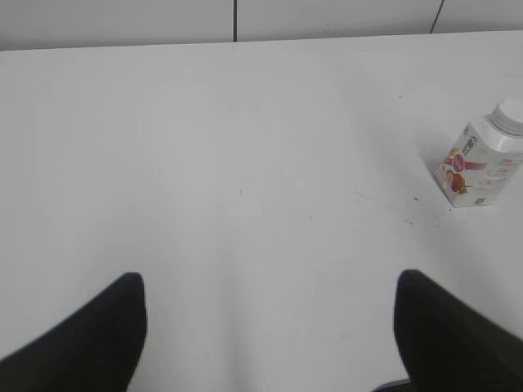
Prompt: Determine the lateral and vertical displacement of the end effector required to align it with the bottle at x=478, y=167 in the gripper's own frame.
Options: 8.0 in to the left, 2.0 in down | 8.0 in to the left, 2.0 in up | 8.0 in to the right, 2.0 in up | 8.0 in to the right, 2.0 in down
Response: 8.0 in to the right, 2.0 in down

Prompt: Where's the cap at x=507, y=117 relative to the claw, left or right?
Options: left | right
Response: right

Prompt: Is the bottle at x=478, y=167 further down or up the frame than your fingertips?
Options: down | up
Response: up

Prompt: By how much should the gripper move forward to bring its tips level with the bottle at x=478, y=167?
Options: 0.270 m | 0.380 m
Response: 0.270 m

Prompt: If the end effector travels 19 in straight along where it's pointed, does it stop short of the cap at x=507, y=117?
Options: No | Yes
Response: No

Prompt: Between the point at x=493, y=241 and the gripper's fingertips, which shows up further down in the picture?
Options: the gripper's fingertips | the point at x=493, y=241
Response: the gripper's fingertips

